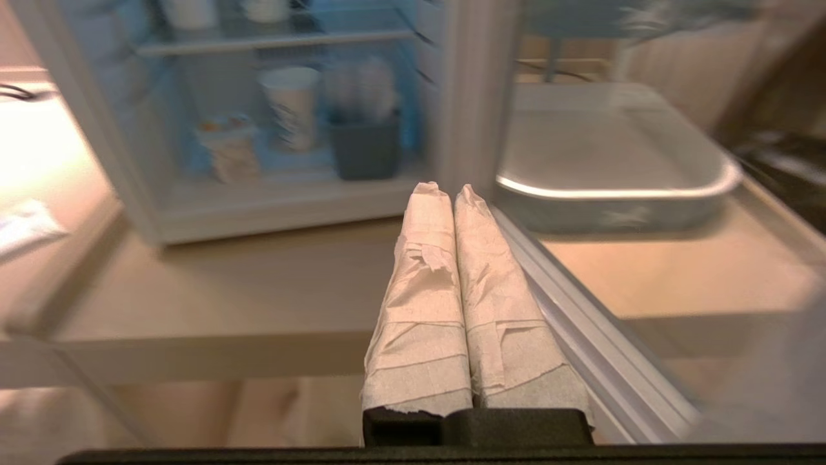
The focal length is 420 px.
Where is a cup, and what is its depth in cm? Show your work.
Location: (291, 82)
Opposite edges: (289, 67), (289, 148)
Size in the image = 148 − 67 = 81 px
True size ≈ 10.2 cm
Depth = focal length × true size ÷ size in the image = 420 × 10.2 ÷ 81 = 52.9 cm
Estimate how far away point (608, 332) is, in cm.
33.3
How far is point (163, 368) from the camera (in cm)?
45.1
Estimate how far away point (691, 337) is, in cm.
46.8
